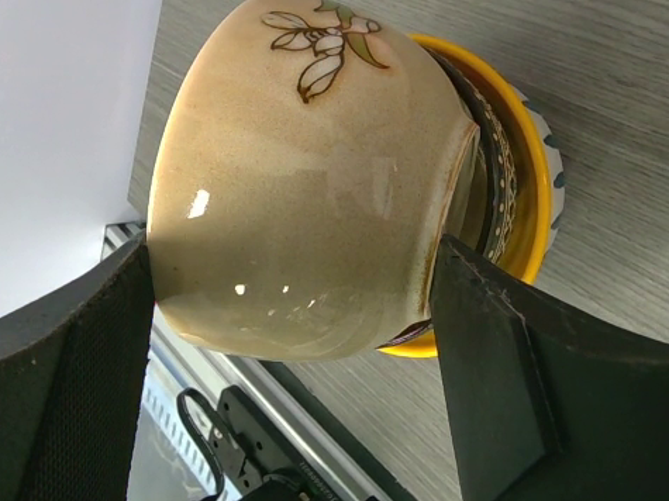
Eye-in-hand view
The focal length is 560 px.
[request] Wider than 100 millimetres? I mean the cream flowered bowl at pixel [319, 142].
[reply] No.
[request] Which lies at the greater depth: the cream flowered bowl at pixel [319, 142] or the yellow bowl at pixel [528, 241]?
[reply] The yellow bowl.
